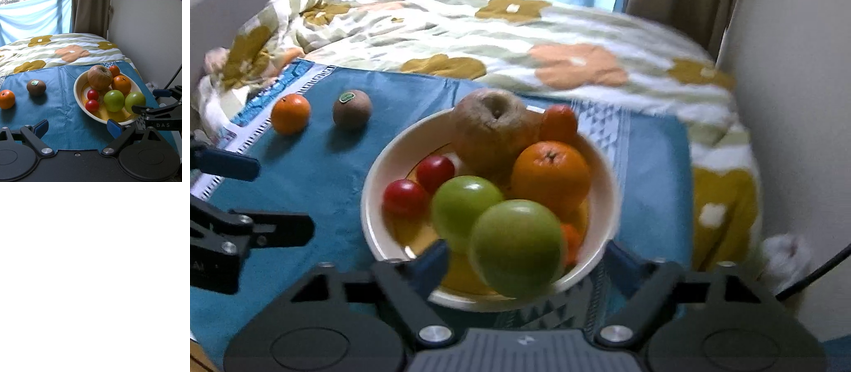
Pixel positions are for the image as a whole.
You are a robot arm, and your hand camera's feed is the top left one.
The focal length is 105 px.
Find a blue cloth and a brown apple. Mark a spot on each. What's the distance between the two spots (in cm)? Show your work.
Blue cloth: pixel (57, 103), depth ≈ 27.7 cm
Brown apple: pixel (99, 77), depth ≈ 26.2 cm
Gap in the image plane ≈ 13.1 cm
Depth gap = 27.7 - 26.2 = 1.5 cm
Distance = √(gap in the image plane² + depth gap²) = √(13.1² + 1.5²) = 13.2 cm
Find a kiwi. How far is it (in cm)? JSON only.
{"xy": [36, 87], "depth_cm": 26.9}
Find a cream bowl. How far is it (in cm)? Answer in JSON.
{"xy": [78, 84], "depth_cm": 28.8}
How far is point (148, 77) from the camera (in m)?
0.799
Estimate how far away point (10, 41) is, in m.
1.197
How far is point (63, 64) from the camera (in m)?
0.731
